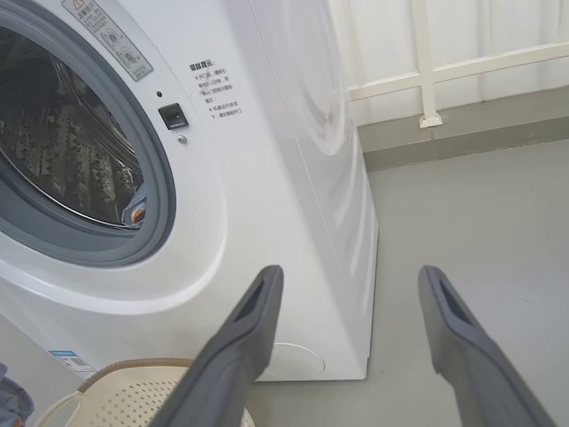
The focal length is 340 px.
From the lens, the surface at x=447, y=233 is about 67.6 centimeters away.
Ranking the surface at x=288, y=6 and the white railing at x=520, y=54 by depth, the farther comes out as the white railing at x=520, y=54.
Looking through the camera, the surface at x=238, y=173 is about 32.1 centimeters away.
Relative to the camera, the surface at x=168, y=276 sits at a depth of 46.1 centimeters.
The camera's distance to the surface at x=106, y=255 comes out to 47.1 centimeters.
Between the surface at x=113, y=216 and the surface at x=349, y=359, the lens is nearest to the surface at x=349, y=359.
